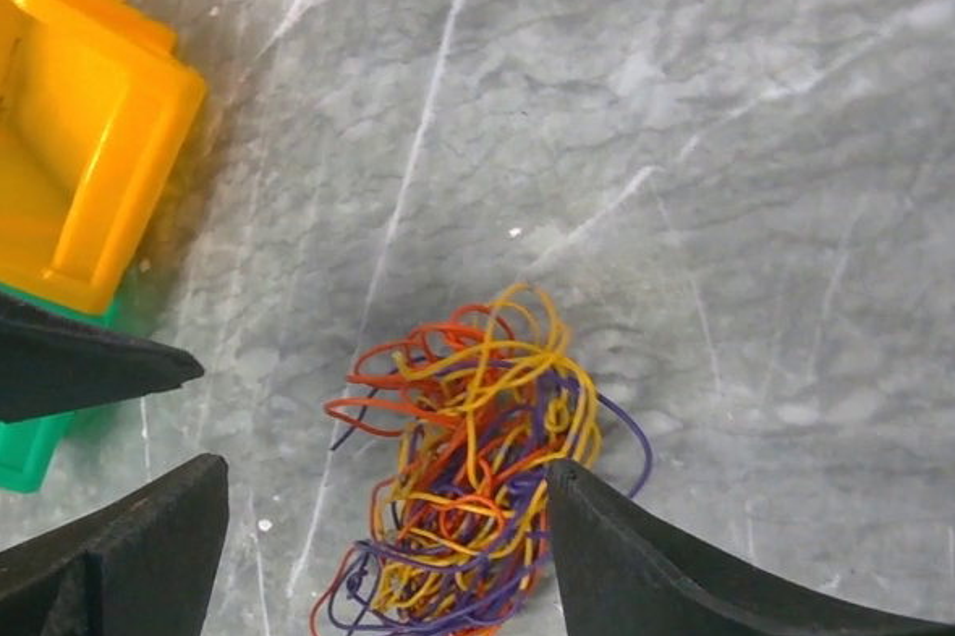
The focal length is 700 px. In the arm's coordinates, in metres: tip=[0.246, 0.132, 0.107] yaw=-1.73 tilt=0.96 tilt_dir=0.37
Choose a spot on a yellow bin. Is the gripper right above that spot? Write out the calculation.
Yellow bin: at (18, 99)
Going straight down, the gripper lands at: (559, 421)
Offset right in the image ≈ -0.326 m
Offset up in the image ≈ 0.157 m
Image right, in the arm's axes = (cos(yaw), sin(yaw)) = (cos(-1.73), sin(-1.73)) = (-0.159, -0.987)
Image up, in the arm's axes = (-sin(yaw), cos(yaw)) = (0.987, -0.159)
Move = offset right × image right + offset up × image up = -0.326 × (-0.159, -0.987) + 0.157 × (0.987, -0.159) = (0.207, 0.297) m
Goal = tip + move = (0.246, 0.132) + (0.207, 0.297) = (0.453, 0.429) m
Distance to move = √(0.207² + 0.297²) = 0.362 m
Lined up (within 0.02 m)? 0.362 ≥ 0.02, so no
